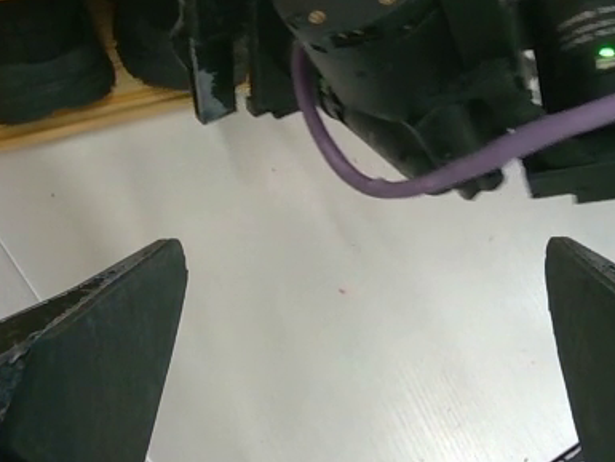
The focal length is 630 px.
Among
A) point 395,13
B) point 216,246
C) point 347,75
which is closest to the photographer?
point 395,13

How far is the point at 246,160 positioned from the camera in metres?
0.465

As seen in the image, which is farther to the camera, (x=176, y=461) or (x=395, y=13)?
(x=176, y=461)

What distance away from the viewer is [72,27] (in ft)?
1.330

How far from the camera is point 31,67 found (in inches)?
15.69

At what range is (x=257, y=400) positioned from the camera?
0.408 meters

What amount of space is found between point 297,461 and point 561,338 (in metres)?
0.297

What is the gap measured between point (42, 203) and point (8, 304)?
69 millimetres

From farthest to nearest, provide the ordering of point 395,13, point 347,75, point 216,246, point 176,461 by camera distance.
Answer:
point 216,246 > point 176,461 > point 347,75 > point 395,13

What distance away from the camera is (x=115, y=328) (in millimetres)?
118

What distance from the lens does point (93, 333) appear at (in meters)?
0.110

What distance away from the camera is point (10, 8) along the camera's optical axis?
382 mm

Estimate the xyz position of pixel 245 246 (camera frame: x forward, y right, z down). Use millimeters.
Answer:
(442, -42, 10)

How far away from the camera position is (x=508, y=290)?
1.473 ft

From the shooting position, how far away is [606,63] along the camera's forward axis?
194 millimetres

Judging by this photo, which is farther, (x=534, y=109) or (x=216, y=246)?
(x=216, y=246)

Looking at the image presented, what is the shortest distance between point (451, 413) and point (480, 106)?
0.274 m

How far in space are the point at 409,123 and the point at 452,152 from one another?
0.062 feet

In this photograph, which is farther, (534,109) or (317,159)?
(317,159)

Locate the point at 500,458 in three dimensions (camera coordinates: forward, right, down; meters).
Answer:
(0.409, 0.126, 0.147)

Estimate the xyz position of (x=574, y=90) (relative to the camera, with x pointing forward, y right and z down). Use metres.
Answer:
(0.202, 0.091, -0.048)

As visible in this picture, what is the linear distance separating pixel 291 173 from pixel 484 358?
190 millimetres

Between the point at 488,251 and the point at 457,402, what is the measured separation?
4.36 inches
